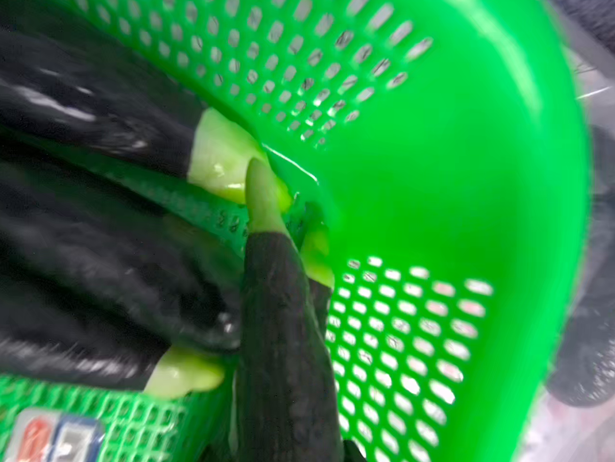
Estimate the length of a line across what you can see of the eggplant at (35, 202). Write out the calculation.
Actual size: about 3.3 cm
Edges: (8, 256), (58, 160)
Size in pixels = sqrt((58 - 8)^2 + (256 - 160)^2) = 108 px
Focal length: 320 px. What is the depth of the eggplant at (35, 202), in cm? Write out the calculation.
Distance from the camera = focal length * actual size / size in pixels = 320 * 3.3 / 108 = 9.8 cm
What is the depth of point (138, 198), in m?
0.116
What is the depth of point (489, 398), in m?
0.104
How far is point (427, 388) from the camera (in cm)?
11.9
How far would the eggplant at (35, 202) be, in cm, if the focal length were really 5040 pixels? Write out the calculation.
Distance from the camera = focal length * actual size / size in pixels = 5040 * 3.3 / 108 = 154.0 cm
